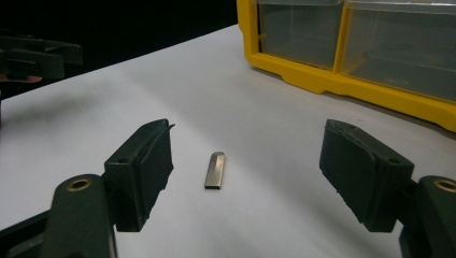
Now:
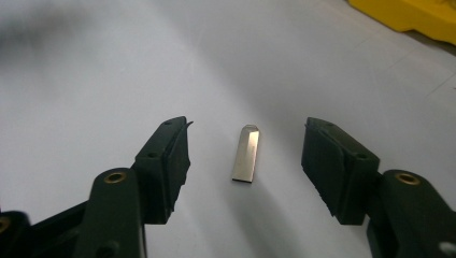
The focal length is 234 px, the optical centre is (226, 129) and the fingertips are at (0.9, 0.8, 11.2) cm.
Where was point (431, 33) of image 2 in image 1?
[336, 91]
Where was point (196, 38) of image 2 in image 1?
[178, 106]
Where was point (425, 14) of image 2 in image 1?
[327, 80]
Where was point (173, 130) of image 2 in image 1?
[151, 134]
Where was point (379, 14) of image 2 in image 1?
[303, 85]
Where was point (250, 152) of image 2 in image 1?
[218, 167]
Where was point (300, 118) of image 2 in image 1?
[257, 149]
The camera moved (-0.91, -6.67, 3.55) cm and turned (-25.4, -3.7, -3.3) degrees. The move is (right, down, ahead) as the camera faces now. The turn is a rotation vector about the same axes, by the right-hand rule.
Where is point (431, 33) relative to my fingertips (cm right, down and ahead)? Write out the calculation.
In image 1: (336, 91)
Lens distortion: small
Without the rotation = (336, 91) rotated by (25.4, 3.7, 3.3) degrees = (385, -27)
Disparity in y = -27 − 33 = -60 px
Pixels from centre = -27 − 129 = -156 px
Depth = (focal length × move down − pixels from centre × move ahead) / disparity = (234 × (-6.67) − (-156) × 3.55) / (-60) = (-1560.78 − (-553.8)) / (-60) = -1006.98 / (-60) = 16.8 cm
Right of the camera = (x − centre x) × depth / focal length = (431 − 226) × 16.8 / 234 = 14.7 cm
Down from the camera = (y − centre y) × depth / focal length = (33 − 129) × 16.8 / 234 = -6.9 cm
Offset = (right, down, depth) − fingertips = (14.7, -6.9, 16.8) − (0.9, 0.8, 11.2) = (13.8, -7.7, 5.6) cm
Would the fingertips close on that exact spot? no
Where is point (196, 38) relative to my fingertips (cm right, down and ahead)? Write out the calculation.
In image 1: (178, 106)
Lens distortion: small
Without the rotation = (178, 106) rotated by (25.4, 3.7, 3.3) degrees = (192, -14)
Disparity in y = -14 − 38 = -52 px
Pixels from centre = -14 − 129 = -143 px
Depth = (focal length × move down − pixels from centre × move ahead) / disparity = (234 × (-6.67) − (-143) × 3.55) / (-52) = (-1560.78 − (-507.65)) / (-52) = -1053.13 / (-52) = 20.3 cm
Right of the camera = (x − centre x) × depth / focal length = (196 − 226) × 20.3 / 234 = -2.6 cm
Down from the camera = (y − centre y) × depth / focal length = (38 − 129) × 20.3 / 234 = -7.9 cm
Offset = (right, down, depth) − fingertips = (-2.6, -7.9, 20.3) − (0.9, 0.8, 11.2) = (-3.5, -8.7, 9.1) cm
Would the fingertips close on that exact spot? no
